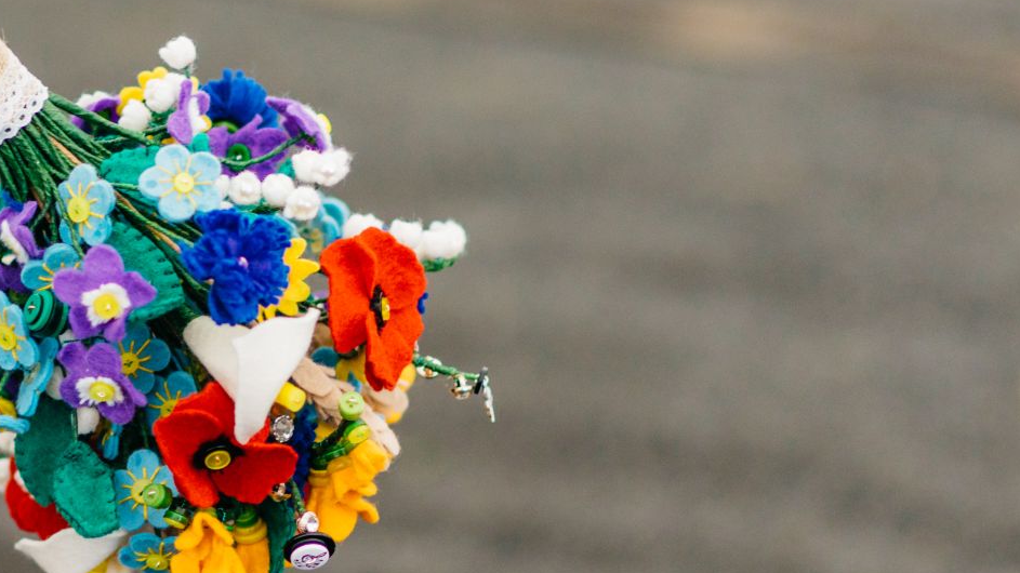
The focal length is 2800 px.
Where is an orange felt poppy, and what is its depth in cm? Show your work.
Pixel: (373, 303)
Endpoints: (362, 231), (388, 387)
Apparent size = √((388 - 362)² + (387 - 231)²) = 158 px
Actual size ≈ 5.1 cm
Distance = focal length · actual size / apparent size = 2800 · 5.1 / 158 = 90.4 cm
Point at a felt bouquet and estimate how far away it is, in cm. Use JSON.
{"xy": [142, 290], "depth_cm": 88.1}
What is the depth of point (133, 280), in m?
0.88
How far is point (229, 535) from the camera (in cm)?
91.4
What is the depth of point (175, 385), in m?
0.91
